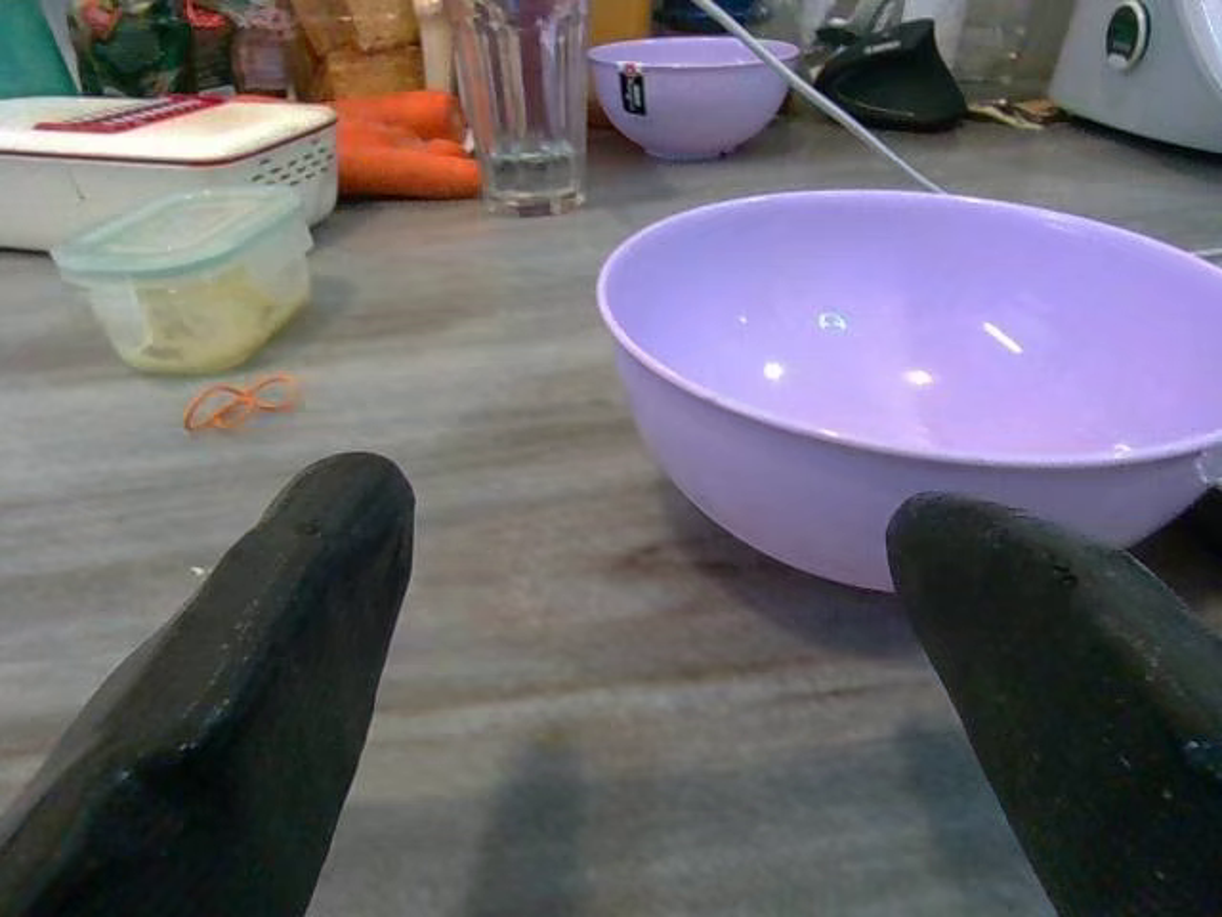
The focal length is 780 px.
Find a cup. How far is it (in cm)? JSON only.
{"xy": [520, 48], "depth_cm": 38.0}
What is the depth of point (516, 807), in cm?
13.9
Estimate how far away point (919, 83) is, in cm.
55.5
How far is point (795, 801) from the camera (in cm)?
13.9
